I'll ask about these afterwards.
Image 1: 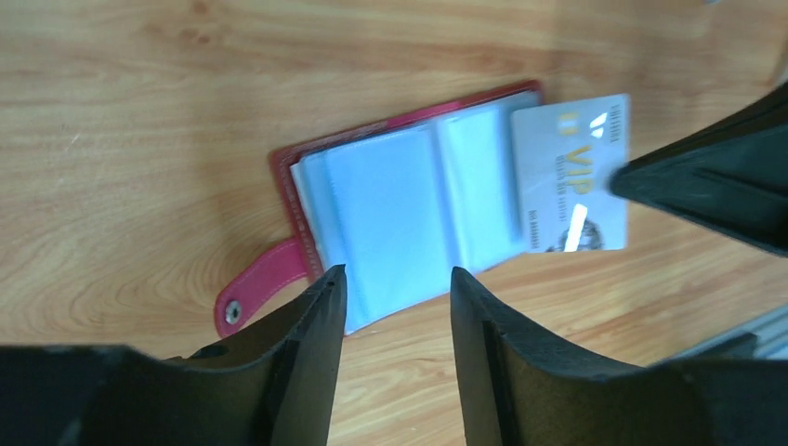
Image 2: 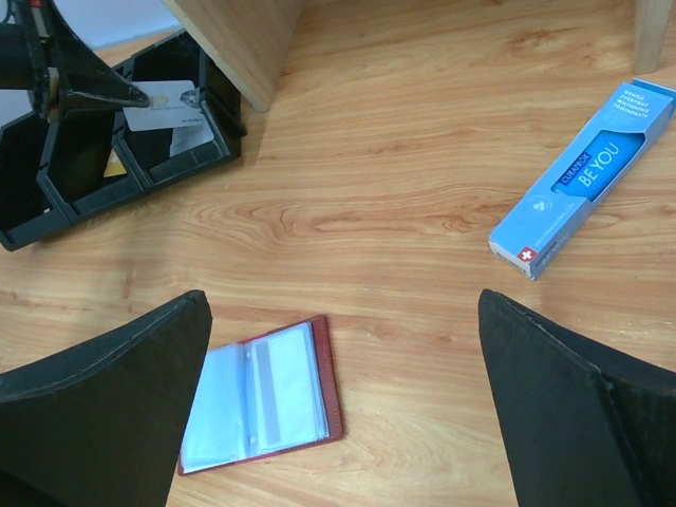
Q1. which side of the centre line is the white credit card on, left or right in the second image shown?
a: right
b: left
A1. b

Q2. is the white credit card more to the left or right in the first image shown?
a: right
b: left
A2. a

